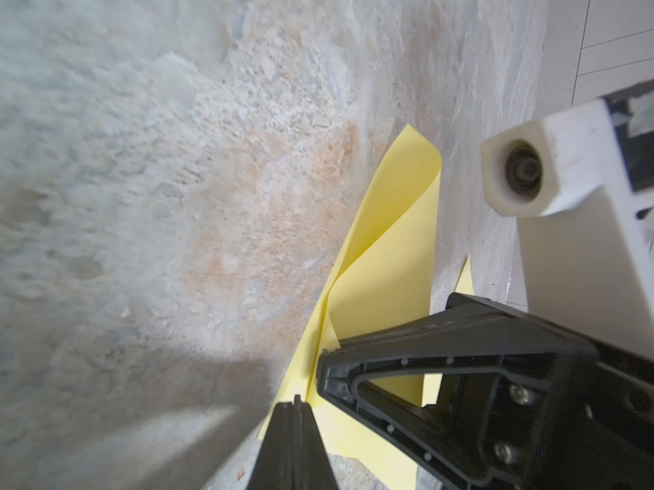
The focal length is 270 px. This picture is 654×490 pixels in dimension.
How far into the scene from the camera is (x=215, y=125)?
0.217 feet

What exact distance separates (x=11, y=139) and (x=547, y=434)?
0.159 meters

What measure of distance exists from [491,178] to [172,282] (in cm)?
11.4

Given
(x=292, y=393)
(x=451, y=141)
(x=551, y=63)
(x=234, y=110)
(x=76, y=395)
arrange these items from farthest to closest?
1. (x=551, y=63)
2. (x=451, y=141)
3. (x=292, y=393)
4. (x=234, y=110)
5. (x=76, y=395)

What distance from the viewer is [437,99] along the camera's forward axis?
175mm

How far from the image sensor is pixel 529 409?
0.102 m

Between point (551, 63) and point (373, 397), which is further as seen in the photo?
point (551, 63)

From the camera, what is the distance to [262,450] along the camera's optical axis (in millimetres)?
68

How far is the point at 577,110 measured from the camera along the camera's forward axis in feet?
0.323

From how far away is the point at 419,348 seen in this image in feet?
0.344

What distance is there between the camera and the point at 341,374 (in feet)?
0.348

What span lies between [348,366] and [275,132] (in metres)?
0.082

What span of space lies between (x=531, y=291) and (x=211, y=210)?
0.132 m

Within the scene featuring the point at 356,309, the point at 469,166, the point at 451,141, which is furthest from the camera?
the point at 469,166

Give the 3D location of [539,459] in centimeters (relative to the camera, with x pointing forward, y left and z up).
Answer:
(10.0, -7.2, -6.9)

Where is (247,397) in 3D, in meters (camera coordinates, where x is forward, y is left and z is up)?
(0.081, 0.025, -0.045)

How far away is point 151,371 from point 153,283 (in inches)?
0.76

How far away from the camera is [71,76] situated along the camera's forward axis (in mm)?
44

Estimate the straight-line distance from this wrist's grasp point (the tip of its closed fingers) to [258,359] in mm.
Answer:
25

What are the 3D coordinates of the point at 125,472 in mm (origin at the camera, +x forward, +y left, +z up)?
(56, 46, -49)

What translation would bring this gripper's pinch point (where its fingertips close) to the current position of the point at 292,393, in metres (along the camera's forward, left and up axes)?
(0.006, 0.002, 0.003)

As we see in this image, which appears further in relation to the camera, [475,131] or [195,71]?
[475,131]

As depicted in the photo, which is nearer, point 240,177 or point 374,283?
point 240,177

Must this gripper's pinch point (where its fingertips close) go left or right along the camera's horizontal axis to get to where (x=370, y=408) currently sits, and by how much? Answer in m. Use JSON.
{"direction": "right", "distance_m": 0.027}

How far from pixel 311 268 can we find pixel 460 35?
18.8 centimetres

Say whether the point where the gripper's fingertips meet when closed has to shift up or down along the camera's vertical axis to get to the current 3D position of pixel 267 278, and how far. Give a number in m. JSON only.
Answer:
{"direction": "up", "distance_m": 0.044}

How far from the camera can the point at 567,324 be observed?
116 millimetres
